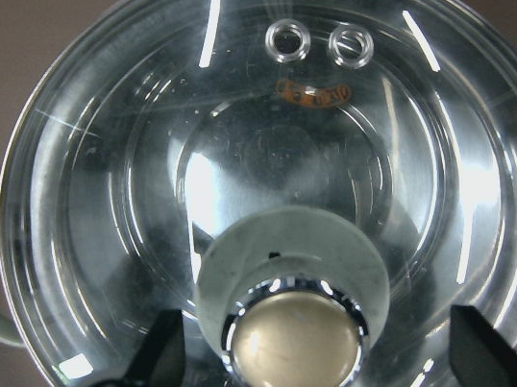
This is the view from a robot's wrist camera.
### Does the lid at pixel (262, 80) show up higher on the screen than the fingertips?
Yes.

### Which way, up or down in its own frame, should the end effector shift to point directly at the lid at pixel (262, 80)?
Up.

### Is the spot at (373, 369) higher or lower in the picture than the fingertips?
Lower.

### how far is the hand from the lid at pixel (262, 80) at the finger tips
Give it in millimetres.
144 mm.

